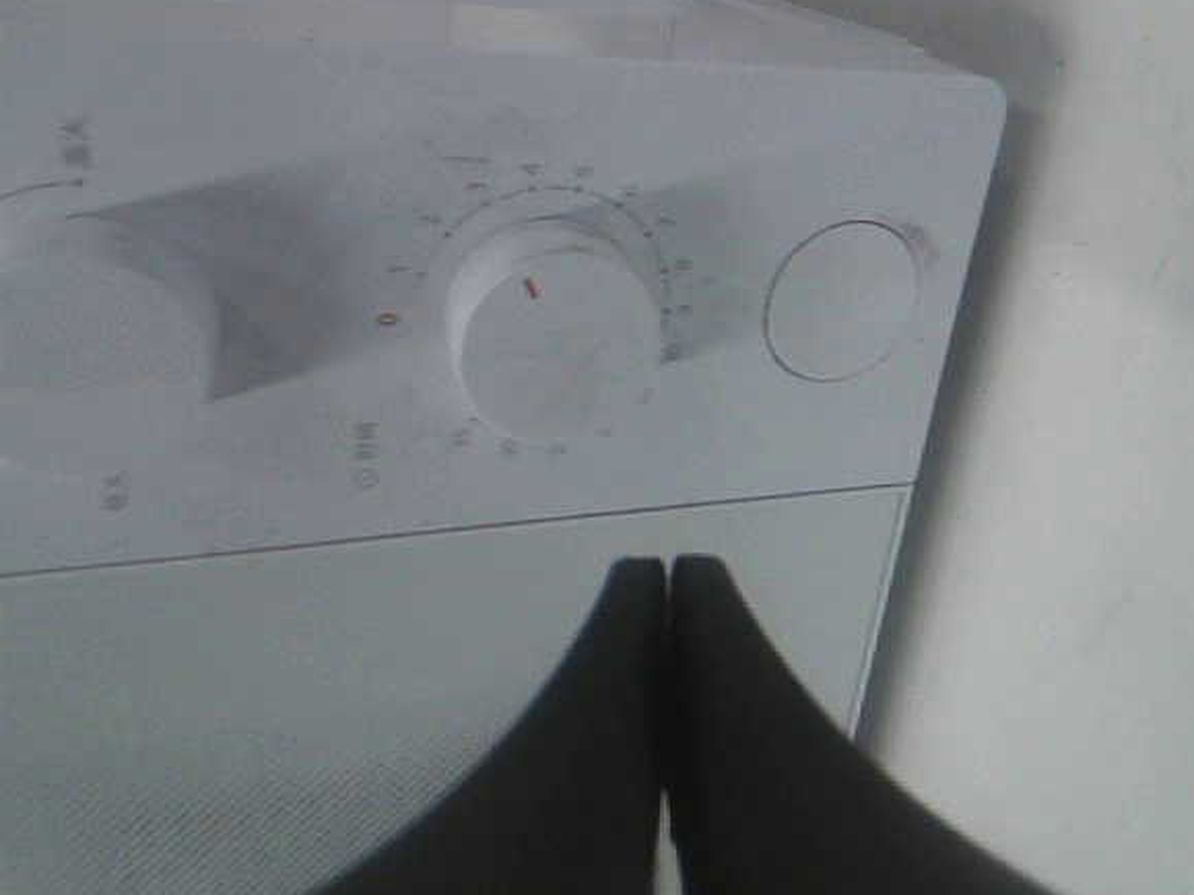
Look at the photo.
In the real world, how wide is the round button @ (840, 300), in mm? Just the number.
35
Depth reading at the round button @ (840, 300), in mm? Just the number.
212
